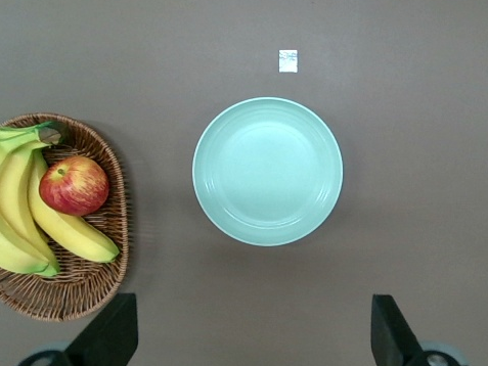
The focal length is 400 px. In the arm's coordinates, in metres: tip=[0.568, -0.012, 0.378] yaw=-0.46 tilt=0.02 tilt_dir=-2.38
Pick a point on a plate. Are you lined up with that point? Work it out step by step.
Plate: at (267, 158)
Spot straight below the gripper: (275, 167)
Error right in the picture: about -0.011 m
Error up in the picture: about 0.013 m
Picture right, in the arm's axes = (cos(yaw), sin(yaw)) = (cos(-0.46), sin(-0.46)) = (0.896, -0.444)
Picture up, in the arm's axes = (-sin(yaw), cos(yaw)) = (0.444, 0.896)
Move = error right * picture right + error up * picture up = -0.011 * (0.896, -0.444) + 0.013 * (0.444, 0.896) = (-0.004, 0.017) m
Target = tip + move = (0.568, -0.012) + (-0.004, 0.017) = (0.564, 0.005) m
Length of the move = sqrt((-0.004)^2 + 0.017^2) = 0.017 m
Lined up (within 0.02 m)? 0.017 < 0.02, so yes
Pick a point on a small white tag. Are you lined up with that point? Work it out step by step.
Small white tag: at (287, 55)
Spot straight below the gripper: (275, 167)
Error right in the picture: about 0.020 m
Error up in the picture: about 0.152 m
Picture right, in the arm's axes = (cos(yaw), sin(yaw)) = (cos(-0.46), sin(-0.46)) = (0.896, -0.444)
Picture up, in the arm's axes = (-sin(yaw), cos(yaw)) = (0.444, 0.896)
Move = error right * picture right + error up * picture up = 0.020 * (0.896, -0.444) + 0.152 * (0.444, 0.896) = (0.085, 0.127) m
Target = tip + move = (0.568, -0.012) + (0.085, 0.127) = (0.653, 0.115) m
Length of the move = sqrt(0.085^2 + 0.127^2) = 0.153 m
Lined up (within 0.02 m)? 0.153 >= 0.02, so no
